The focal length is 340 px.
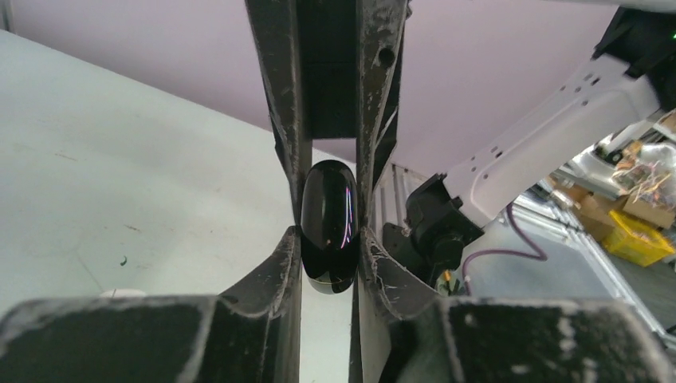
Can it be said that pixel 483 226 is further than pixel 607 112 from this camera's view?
Yes

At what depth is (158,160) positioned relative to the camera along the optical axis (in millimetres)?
477

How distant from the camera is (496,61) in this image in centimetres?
59.2

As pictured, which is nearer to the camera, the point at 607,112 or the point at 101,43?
the point at 607,112

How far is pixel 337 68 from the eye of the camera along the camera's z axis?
18.9 centimetres

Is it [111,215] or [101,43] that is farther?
[101,43]

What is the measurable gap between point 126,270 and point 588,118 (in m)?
0.467

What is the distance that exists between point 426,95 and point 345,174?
1.808ft

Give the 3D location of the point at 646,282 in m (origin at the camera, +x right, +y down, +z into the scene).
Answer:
(2.275, 0.667, 2.526)

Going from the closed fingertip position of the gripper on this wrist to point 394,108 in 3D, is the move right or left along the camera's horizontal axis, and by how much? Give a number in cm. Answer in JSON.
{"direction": "right", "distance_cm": 3.2}

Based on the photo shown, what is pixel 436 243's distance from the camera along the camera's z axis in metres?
0.389

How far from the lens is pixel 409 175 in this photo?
28.56 inches

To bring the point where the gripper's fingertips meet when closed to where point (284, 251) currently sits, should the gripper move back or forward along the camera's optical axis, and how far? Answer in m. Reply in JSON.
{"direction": "back", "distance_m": 0.037}

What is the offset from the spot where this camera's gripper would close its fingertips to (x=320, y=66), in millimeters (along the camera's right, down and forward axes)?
(-8, -87, 38)

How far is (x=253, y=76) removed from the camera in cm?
63.9

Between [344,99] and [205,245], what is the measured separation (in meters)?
0.280

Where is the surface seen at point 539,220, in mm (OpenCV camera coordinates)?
(467, 67, 800)

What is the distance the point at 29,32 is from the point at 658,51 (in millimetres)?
905

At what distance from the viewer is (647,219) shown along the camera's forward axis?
9.346 feet

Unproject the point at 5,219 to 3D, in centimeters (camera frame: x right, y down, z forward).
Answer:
(-32.8, 2.7, 33.4)

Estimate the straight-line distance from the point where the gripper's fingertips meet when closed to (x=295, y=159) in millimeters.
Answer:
38

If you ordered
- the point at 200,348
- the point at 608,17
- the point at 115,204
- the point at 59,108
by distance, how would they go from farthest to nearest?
the point at 608,17 → the point at 59,108 → the point at 115,204 → the point at 200,348

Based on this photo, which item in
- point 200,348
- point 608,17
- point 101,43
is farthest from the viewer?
point 101,43

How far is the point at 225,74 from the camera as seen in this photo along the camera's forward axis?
0.639 meters

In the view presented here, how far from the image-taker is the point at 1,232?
1.059 ft

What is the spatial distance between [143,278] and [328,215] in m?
0.297

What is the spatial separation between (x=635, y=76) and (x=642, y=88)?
12mm
